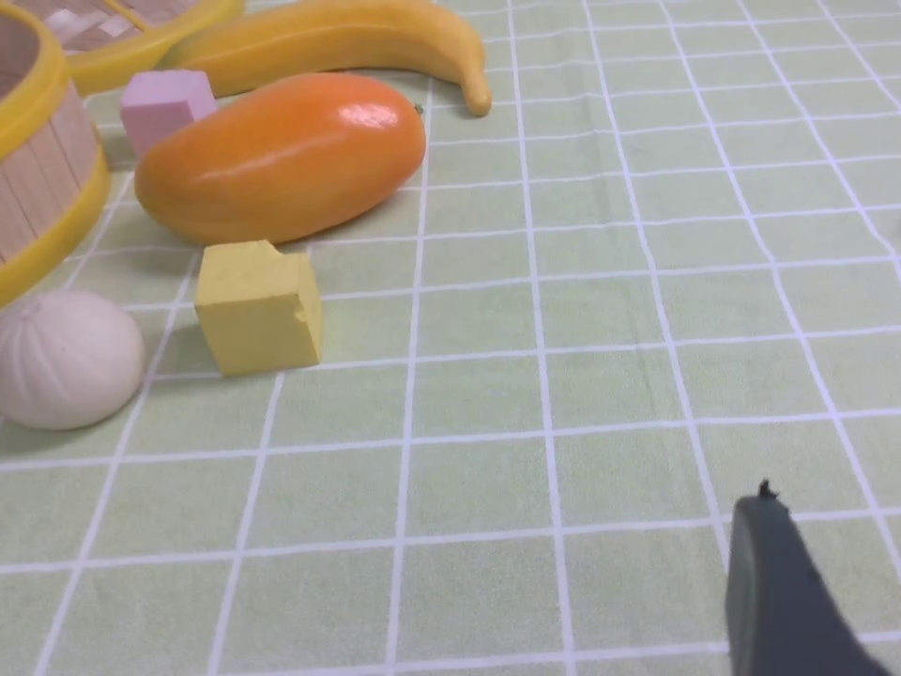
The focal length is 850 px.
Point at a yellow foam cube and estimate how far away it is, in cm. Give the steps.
Location: (259, 311)
Edge pixels: (250, 242), (265, 370)
Size in the image = √((265 - 250)² + (370 - 242)²) = 129 px
Real size ≈ 4.7 cm
Distance = focal length × real size / size in the image = 850 × 4.7 / 129 = 31.0 cm
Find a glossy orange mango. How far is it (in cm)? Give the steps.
Location: (300, 156)
Edge pixels: (152, 216), (415, 109)
Size in the image = √((415 - 152)² + (216 - 109)²) = 284 px
Real size ≈ 12.0 cm
Distance = focal length × real size / size in the image = 850 × 12.0 / 284 = 35.9 cm
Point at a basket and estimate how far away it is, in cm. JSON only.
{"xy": [4, 165], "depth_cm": 33.7}
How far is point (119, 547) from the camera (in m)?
0.26
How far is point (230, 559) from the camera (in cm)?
25.7
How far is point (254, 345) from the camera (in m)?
0.31
